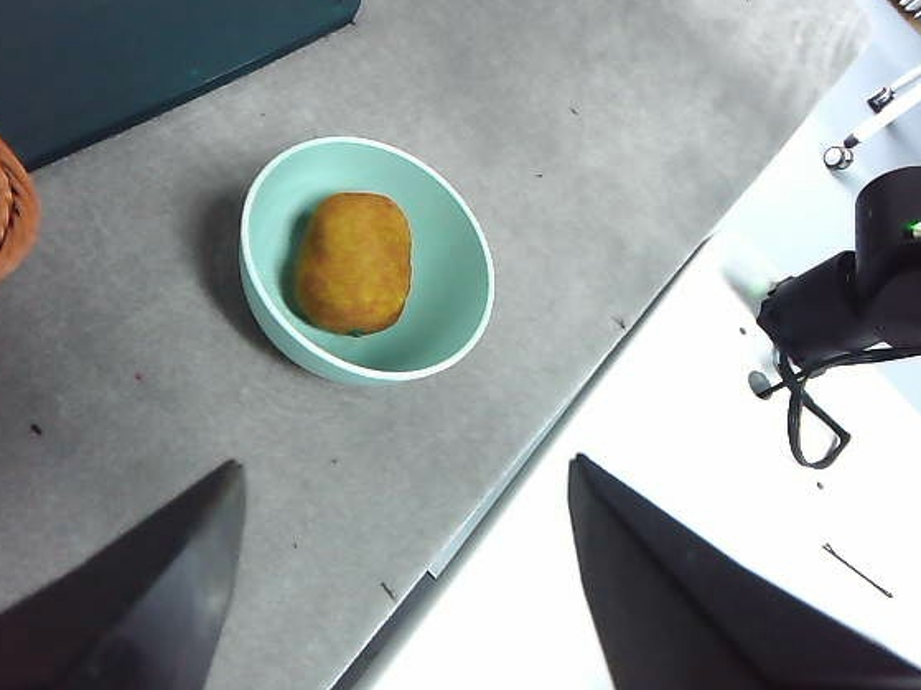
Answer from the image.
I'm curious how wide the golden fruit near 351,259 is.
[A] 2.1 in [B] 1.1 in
A
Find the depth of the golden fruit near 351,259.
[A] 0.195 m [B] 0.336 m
B
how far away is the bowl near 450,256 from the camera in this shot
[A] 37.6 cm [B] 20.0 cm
A
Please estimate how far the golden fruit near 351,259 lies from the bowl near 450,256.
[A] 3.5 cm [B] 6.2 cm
B
